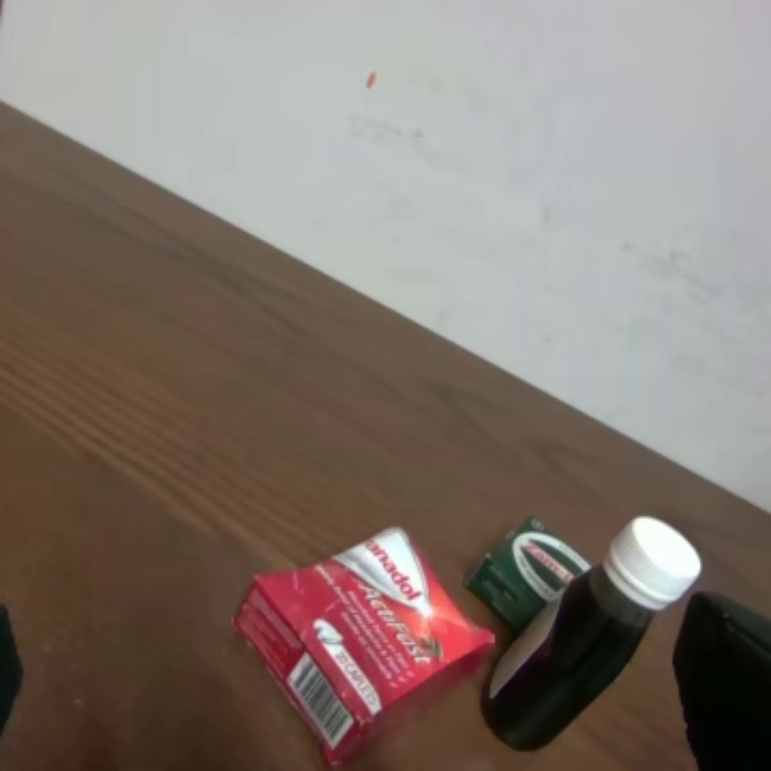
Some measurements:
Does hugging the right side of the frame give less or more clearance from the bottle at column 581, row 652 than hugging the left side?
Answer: less
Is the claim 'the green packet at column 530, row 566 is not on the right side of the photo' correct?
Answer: no
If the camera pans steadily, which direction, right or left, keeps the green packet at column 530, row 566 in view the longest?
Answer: right
